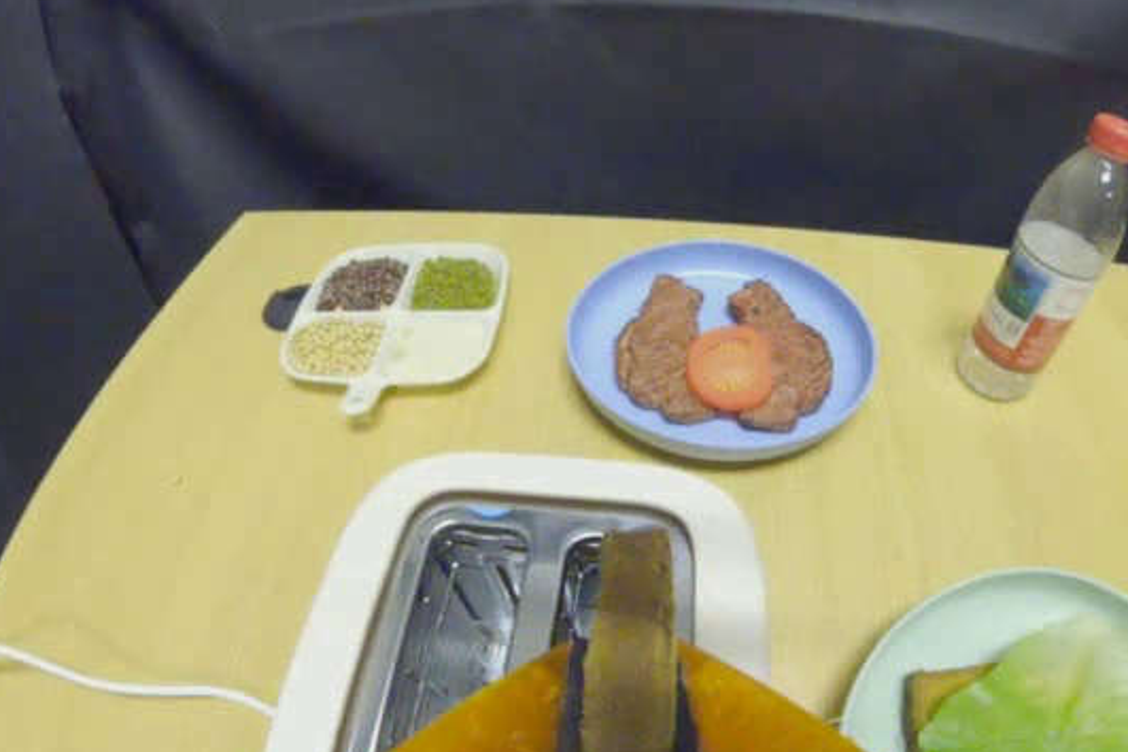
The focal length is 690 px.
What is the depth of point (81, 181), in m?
0.598
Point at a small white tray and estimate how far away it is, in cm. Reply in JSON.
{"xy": [434, 343], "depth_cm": 44.4}
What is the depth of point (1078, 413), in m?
0.433
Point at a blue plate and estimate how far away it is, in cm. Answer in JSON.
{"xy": [708, 262], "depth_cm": 51.2}
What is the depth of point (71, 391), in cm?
63.8
